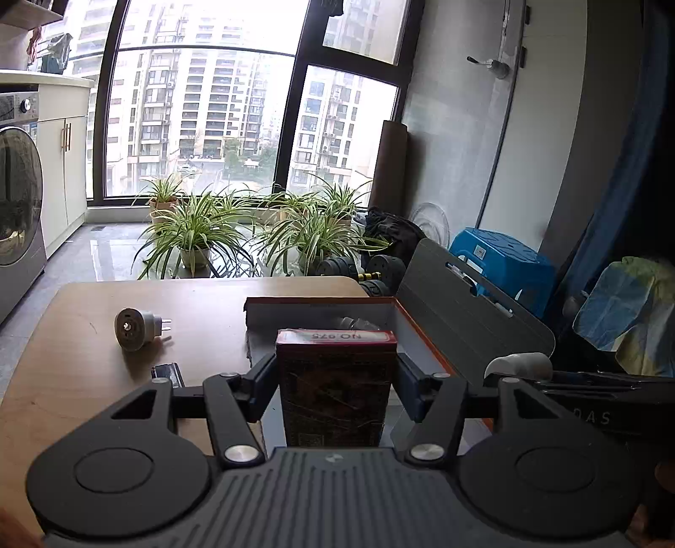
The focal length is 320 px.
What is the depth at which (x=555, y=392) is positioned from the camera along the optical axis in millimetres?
118

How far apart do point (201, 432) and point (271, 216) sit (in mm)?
1614

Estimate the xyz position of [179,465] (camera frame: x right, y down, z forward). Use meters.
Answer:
(-0.033, 0.037, 0.052)

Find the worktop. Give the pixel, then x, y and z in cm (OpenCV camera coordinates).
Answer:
[84,357], at (-32.1, 8.8, 30.0)

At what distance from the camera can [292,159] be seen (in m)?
1.828

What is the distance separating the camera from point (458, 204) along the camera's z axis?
4.647 ft

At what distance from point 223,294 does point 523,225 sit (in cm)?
110.9

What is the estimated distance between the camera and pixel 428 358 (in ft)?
1.293

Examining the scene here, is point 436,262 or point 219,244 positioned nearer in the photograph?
point 436,262

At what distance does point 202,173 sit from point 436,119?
1410mm

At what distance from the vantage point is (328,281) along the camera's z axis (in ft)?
1.967

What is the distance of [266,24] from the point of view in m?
1.340

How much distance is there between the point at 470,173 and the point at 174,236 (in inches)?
52.81

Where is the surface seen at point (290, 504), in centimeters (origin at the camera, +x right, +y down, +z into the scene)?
(-0.8, 3.8, 4.6)

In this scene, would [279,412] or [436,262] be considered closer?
[279,412]

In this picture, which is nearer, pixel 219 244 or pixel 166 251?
pixel 166 251

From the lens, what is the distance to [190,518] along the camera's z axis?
0.128 feet

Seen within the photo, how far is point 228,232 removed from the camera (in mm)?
1239
